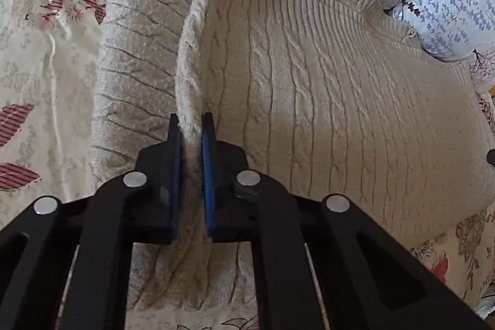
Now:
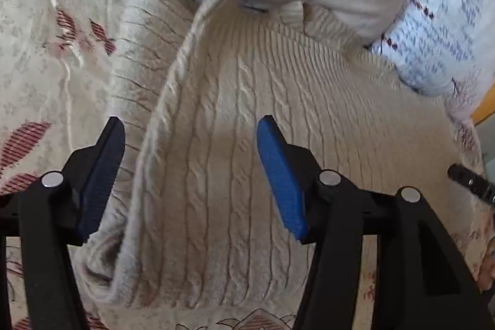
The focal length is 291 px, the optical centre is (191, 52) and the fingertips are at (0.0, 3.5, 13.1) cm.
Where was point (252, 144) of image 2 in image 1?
[268, 115]
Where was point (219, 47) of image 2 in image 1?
[229, 5]
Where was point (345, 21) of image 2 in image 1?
out of view
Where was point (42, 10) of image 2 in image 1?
out of view
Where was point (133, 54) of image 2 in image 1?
[126, 19]
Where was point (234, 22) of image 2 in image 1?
out of view
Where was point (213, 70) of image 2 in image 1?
[222, 31]
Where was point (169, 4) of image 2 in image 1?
out of view
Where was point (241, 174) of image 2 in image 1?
[256, 149]
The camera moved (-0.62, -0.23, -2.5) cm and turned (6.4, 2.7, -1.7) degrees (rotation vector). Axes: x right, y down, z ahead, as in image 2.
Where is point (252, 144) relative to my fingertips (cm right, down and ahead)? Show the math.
Match in image 1: (268, 115)
Lens distortion: too large to triangulate
Depth ≈ 16.3 cm
Right of the camera ≈ 3.6 cm
Down from the camera ≈ 5.4 cm
Offset = (right, down, depth) - fingertips = (3.6, 5.4, 16.3) - (0.0, 3.5, 13.1) = (3.6, 1.9, 3.2) cm
Between the fingers? no
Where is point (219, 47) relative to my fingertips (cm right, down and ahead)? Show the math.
Match in image 1: (229, 5)
Lens distortion: small
Corrected for the turn = (229, 5) rotated by (-6.4, -2.7, 1.7) degrees = (216, 39)
Shift in y = 39 - 47 = -8 px, too small to triangulate
Depth ≈ 20.3 cm
Right of the camera = (x - centre x) × depth / focal length = (219 - 191) × 20.3 / 291 = 2.0 cm
Down from the camera = (y - centre y) × depth / focal length = (47 - 52) × 20.3 / 291 = -0.3 cm
Offset = (right, down, depth) - fingertips = (2.0, -0.3, 20.3) - (0.0, 3.5, 13.1) = (2.0, -3.8, 7.2) cm
Between the fingers? no
